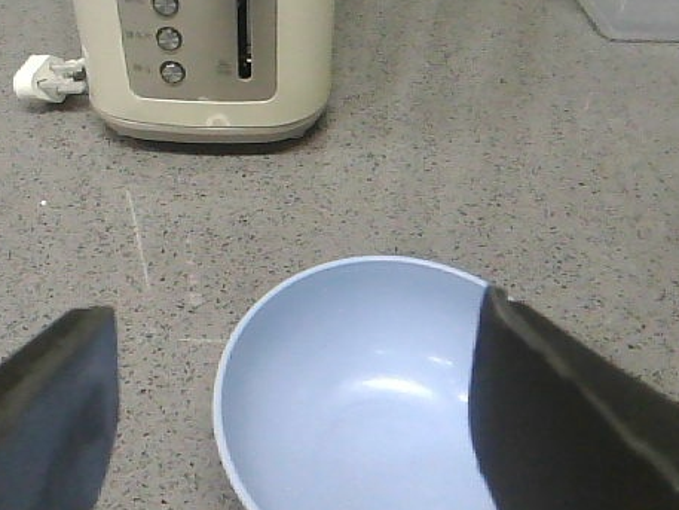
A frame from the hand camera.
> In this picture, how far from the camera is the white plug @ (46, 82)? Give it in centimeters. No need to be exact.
45 centimetres
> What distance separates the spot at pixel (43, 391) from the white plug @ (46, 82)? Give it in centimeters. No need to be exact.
42 centimetres
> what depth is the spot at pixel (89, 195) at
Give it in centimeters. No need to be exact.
41 centimetres
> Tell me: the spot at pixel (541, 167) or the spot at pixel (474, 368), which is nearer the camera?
the spot at pixel (474, 368)
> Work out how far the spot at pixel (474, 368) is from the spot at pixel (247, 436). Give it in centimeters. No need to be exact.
18 centimetres
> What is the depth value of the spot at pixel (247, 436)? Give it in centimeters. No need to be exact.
28 centimetres
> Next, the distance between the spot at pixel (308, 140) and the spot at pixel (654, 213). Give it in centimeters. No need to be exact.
21 centimetres
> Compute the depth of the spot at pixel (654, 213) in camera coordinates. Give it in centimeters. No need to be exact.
43 centimetres
